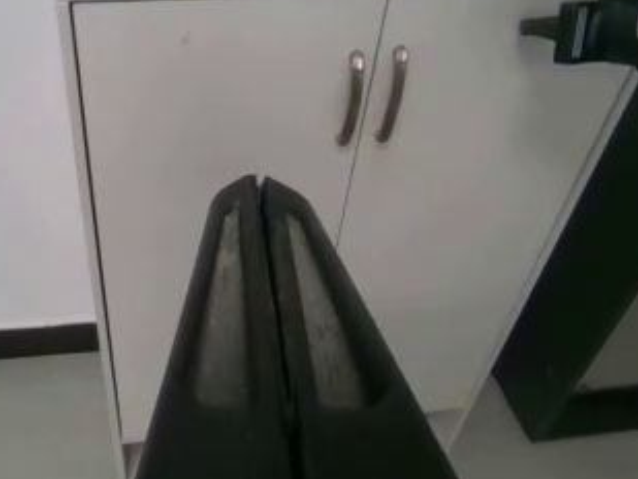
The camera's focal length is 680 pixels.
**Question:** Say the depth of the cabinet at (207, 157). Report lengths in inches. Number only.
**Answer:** 22.3

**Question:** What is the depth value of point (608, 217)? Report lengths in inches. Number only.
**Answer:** 36.3

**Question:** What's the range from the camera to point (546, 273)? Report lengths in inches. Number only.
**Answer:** 41.4

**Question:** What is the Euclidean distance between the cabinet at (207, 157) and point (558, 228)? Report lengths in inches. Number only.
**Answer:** 15.9

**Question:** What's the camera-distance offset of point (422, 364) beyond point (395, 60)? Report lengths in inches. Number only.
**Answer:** 13.3

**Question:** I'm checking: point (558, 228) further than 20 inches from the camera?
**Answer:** yep

